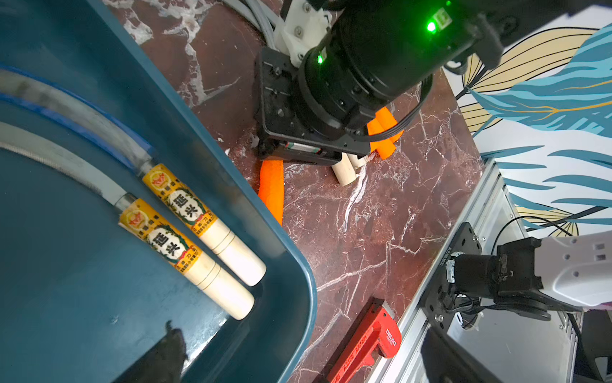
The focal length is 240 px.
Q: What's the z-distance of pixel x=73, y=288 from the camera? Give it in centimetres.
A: 17.0 cm.
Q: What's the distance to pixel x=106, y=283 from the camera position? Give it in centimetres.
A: 18.0 cm.
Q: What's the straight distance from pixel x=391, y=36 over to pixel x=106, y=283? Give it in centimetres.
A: 24.1 cm.
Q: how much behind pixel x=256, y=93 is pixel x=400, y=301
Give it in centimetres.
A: 17.5 cm.
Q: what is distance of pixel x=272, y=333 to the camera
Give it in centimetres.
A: 20.5 cm.
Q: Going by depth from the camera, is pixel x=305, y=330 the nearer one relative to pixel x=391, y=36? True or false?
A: False.
